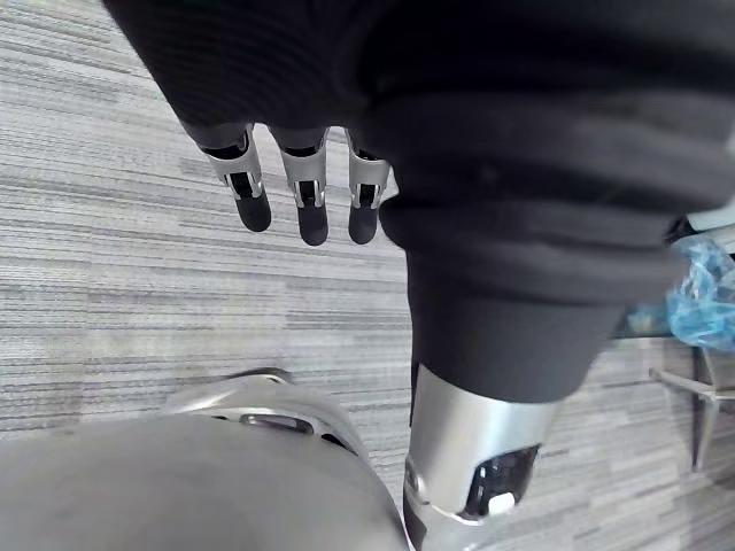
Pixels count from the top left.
Check whether point [214, 111] lies at a greater depth than point [124, 308]. -> No.
camera to point [556, 524] distance pls -> Approximately 81.4 centimetres.
Camera distance of point [114, 287]? -> Approximately 51.6 centimetres.
